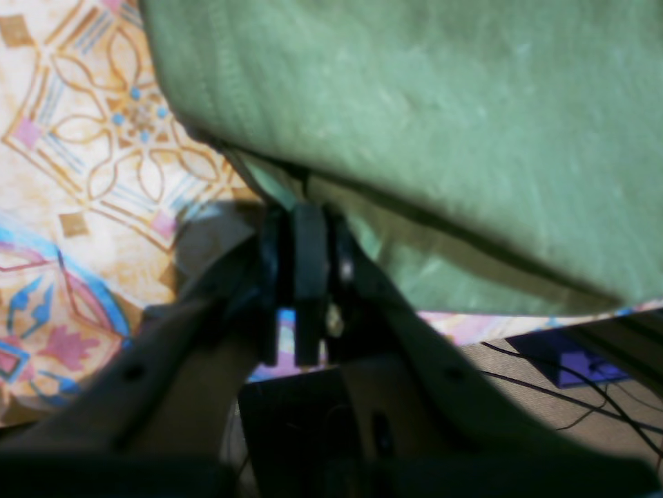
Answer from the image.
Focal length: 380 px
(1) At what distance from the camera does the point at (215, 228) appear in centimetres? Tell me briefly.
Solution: 11.3 cm.
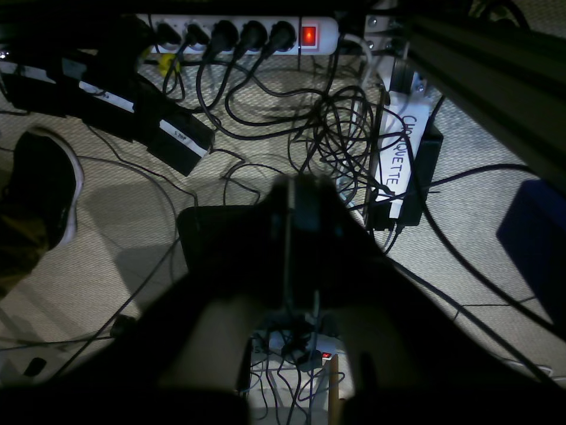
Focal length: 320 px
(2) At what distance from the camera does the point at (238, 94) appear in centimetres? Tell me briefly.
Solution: 56.6 cm.
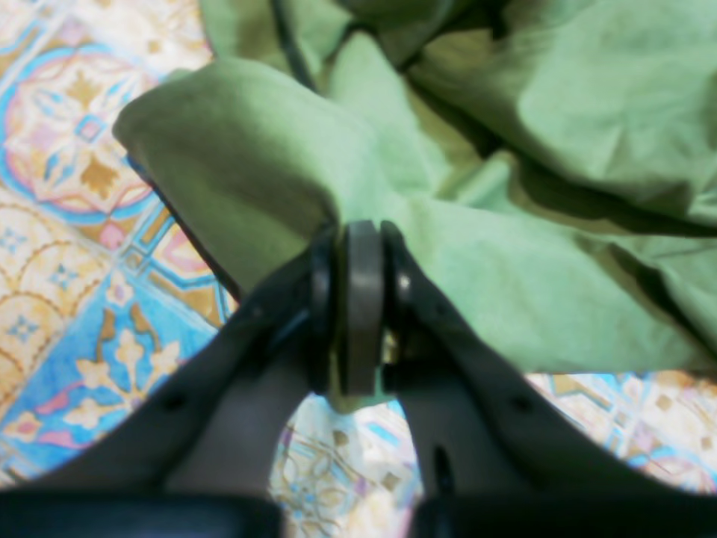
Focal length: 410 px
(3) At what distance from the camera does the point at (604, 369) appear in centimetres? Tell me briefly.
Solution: 20.8 cm.
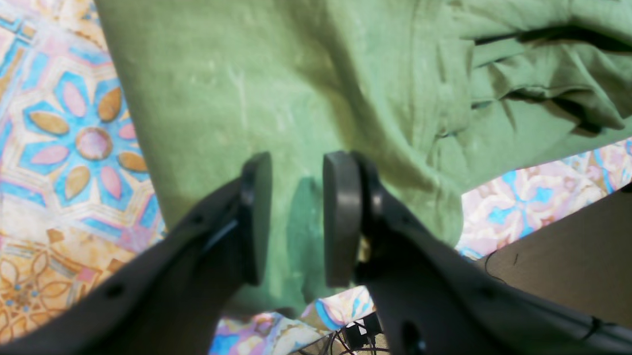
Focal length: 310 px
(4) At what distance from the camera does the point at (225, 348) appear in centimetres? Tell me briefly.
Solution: 17.5 cm.
